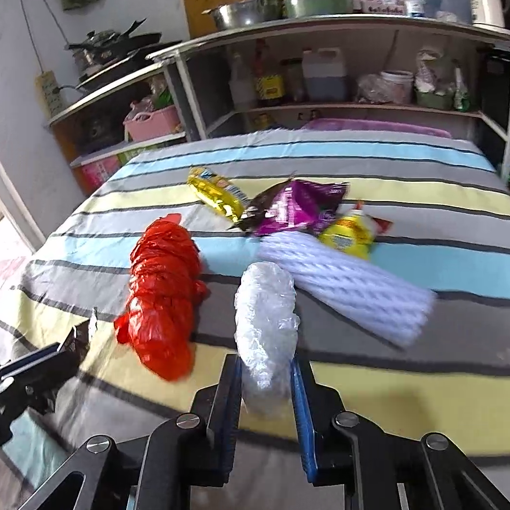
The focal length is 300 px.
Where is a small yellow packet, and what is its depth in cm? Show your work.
Pixel: (210, 187)
Endpoints: (207, 205), (226, 179)
Size in the image = sqrt((226 - 207)^2 + (205 - 179)^2) = 32 px
True size: about 3.1 cm
Distance = focal length * true size / size in the image = 300 * 3.1 / 32 = 29.1 cm
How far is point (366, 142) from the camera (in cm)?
33.5
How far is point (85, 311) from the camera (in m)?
0.23
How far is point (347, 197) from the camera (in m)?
0.26
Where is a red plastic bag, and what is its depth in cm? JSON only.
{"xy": [164, 285], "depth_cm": 16.6}
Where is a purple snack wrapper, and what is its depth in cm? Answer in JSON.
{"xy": [303, 204], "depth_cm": 20.2}
